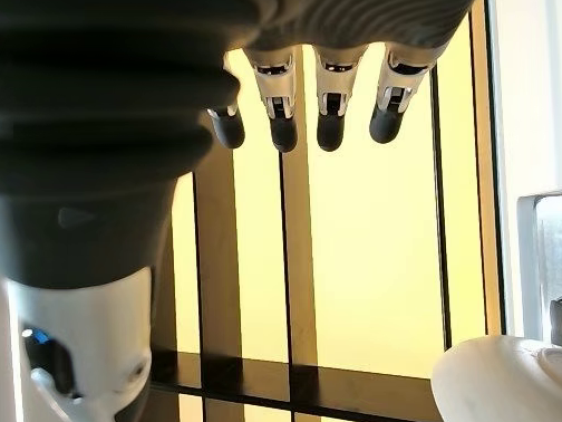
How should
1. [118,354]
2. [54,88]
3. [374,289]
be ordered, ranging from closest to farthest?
[54,88]
[118,354]
[374,289]

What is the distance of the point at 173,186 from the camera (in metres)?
0.06

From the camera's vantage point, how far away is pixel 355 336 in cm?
68.3

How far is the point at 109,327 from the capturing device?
0.217 ft

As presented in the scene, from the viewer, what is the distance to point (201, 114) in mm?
62

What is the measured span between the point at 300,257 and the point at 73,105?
26.65 inches

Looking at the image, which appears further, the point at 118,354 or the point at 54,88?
the point at 118,354

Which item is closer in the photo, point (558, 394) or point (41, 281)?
point (41, 281)

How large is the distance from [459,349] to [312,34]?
0.482 ft

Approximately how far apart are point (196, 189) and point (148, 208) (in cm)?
65.0

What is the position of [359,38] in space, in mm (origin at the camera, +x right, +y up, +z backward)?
(19, 41, -88)

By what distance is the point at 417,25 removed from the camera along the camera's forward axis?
0.08 metres

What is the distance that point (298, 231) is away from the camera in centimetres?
71.4

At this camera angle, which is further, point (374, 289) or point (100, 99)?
point (374, 289)

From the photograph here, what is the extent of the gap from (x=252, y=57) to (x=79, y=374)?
3.57 inches

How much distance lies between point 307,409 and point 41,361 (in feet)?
2.01

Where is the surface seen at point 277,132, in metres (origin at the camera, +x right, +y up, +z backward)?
(-0.002, 0.037, -0.172)

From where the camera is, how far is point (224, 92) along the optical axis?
6.3 cm

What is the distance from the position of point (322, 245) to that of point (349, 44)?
0.64 meters

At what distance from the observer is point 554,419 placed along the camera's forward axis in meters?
0.10

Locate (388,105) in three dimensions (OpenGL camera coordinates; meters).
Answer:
(0.044, 0.043, -0.148)

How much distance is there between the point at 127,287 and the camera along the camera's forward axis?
0.213 feet

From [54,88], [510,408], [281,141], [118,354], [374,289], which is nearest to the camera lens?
[54,88]
